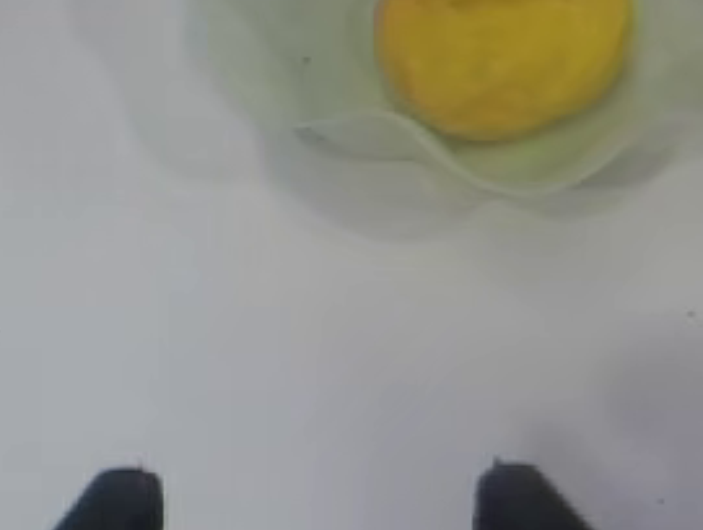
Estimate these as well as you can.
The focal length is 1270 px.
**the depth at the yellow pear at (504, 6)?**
346 millimeters

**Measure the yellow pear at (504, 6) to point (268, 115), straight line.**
71 millimeters

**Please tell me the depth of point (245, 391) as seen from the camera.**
343 millimeters

